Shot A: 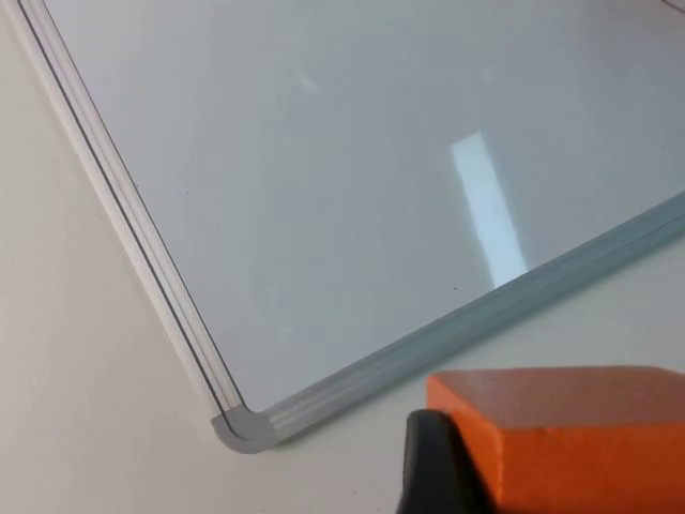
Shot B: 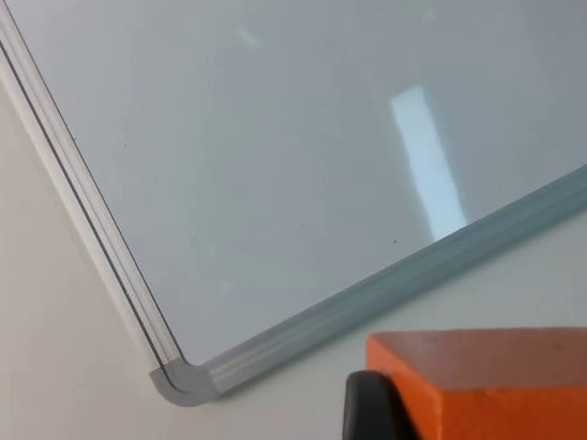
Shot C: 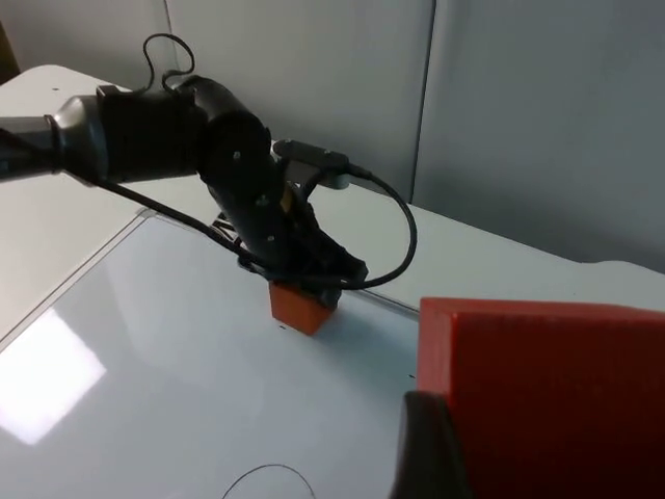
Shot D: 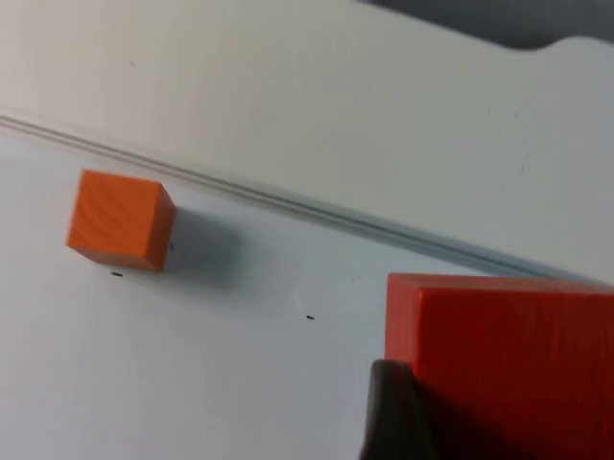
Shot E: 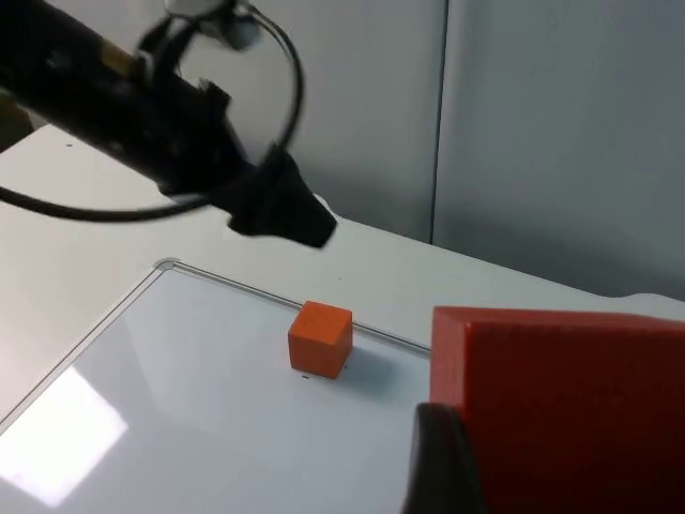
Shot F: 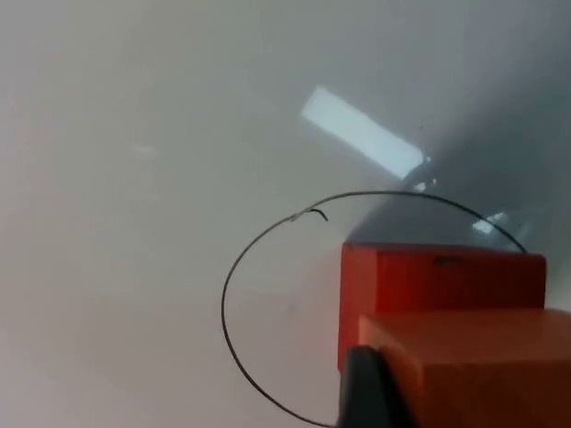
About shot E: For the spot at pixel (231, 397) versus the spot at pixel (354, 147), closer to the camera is the spot at pixel (231, 397).
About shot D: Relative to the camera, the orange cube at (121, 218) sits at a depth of 359 millimeters.
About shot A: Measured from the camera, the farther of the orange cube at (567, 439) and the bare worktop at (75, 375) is the bare worktop.
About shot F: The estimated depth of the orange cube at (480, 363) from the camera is 93 millimeters.
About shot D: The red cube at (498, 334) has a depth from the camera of 105 millimeters.
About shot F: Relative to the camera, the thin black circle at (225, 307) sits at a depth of 206 millimeters.
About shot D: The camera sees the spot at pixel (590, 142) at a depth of 439 millimeters.
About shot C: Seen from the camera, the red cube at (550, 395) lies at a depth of 107 millimeters.
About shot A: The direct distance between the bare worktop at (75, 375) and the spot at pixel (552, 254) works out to 242 millimeters.
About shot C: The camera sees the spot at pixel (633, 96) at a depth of 629 millimeters.
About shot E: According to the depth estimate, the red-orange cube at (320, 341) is 605 millimeters from the camera.
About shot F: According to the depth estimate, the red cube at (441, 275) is 152 millimeters from the camera.
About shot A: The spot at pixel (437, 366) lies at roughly 329 millimeters from the camera.
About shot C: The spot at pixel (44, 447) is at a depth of 549 millimeters.
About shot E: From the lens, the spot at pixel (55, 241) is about 818 millimeters away.
